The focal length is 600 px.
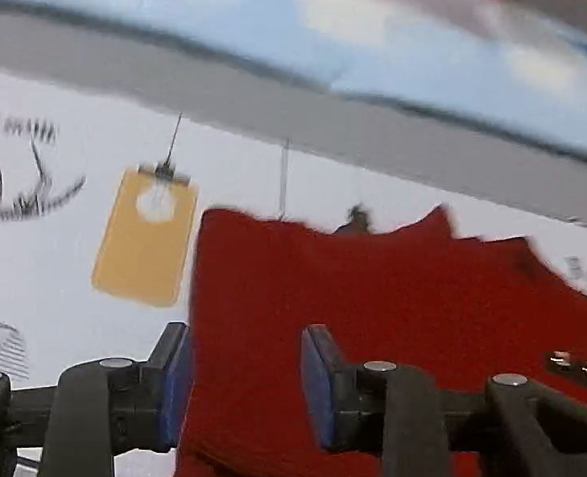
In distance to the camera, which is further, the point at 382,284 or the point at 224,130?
the point at 224,130

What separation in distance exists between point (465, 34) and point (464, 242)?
36.5 centimetres

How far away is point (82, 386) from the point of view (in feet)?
0.309

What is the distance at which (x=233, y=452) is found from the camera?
12.99 inches

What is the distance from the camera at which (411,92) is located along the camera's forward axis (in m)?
0.637

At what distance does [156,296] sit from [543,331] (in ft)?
1.031

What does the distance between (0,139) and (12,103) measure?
4.5 centimetres

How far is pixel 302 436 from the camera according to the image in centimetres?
35.1

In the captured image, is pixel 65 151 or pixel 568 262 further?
pixel 568 262

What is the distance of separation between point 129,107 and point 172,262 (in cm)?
16.3

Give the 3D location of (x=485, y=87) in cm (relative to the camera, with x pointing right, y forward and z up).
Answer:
(23.5, 68.6, 17.9)

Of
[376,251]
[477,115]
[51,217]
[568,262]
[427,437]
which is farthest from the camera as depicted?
[477,115]

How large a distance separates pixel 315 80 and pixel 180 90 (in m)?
0.148

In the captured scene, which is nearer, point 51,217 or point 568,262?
point 51,217

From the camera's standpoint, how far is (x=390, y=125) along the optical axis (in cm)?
60.4

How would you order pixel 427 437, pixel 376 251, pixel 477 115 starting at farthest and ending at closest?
pixel 477 115
pixel 376 251
pixel 427 437

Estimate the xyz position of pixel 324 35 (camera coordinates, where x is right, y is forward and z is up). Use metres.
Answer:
(0.037, 0.643, 0.225)

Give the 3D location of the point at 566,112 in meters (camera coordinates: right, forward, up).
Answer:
(0.357, 0.712, 0.157)

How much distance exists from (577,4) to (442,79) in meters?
0.676

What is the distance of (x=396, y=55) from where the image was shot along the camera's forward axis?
2.191 ft

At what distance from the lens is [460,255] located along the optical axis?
488 mm

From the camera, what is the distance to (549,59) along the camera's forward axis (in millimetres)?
781

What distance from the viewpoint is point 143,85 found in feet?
1.707
